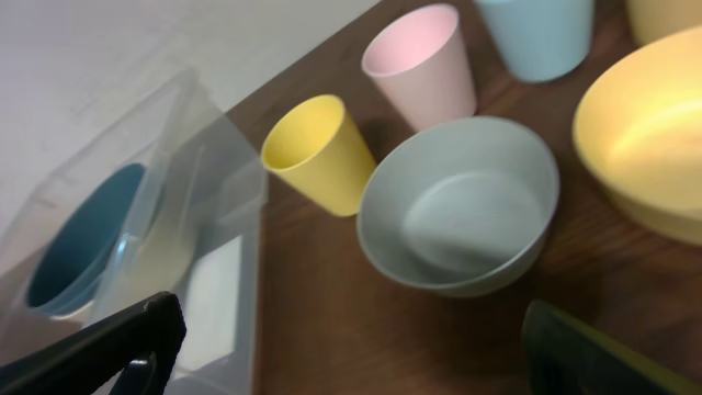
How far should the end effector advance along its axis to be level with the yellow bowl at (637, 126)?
5.5 inches
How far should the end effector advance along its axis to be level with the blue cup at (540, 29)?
7.5 inches
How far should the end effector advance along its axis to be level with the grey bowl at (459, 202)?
6.3 inches
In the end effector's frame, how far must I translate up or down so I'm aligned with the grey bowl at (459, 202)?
Down by 1.5 inches
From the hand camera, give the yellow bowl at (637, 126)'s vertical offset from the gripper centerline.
Up by 0.8 inches
